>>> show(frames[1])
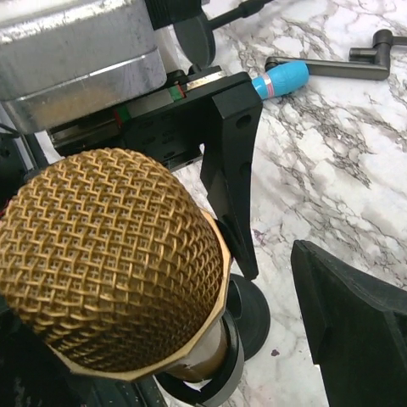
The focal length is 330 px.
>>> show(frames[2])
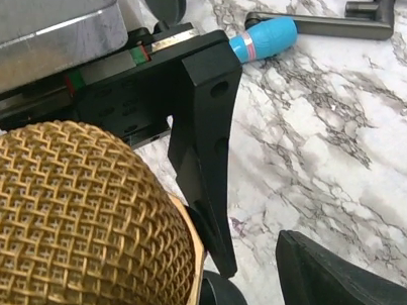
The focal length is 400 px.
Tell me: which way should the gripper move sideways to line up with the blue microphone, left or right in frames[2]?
Right
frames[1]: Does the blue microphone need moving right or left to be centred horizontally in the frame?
Left
